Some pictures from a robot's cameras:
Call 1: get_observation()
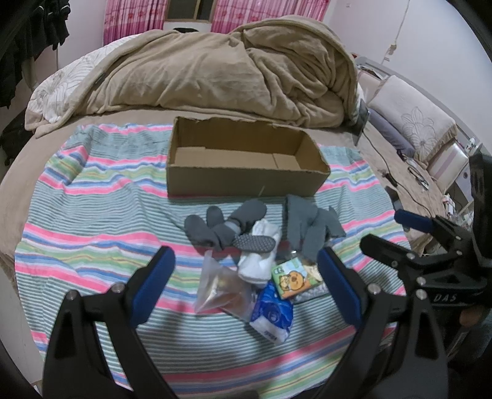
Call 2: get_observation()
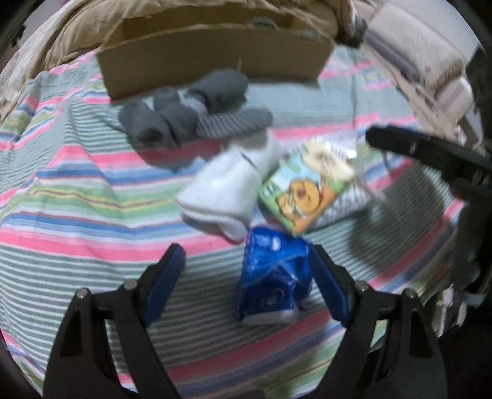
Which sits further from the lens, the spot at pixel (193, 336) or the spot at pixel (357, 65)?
spot at pixel (357, 65)
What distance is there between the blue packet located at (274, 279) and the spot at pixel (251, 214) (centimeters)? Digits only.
4.9
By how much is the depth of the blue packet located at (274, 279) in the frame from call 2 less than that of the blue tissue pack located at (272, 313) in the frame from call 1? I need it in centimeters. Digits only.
7.0
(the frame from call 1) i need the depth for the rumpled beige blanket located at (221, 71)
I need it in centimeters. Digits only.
44.4
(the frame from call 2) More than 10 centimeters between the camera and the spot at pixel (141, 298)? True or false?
False
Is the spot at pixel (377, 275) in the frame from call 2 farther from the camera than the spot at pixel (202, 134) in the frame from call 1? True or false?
False
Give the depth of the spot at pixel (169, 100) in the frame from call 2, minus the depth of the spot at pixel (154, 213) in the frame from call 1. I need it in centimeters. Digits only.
-10.6
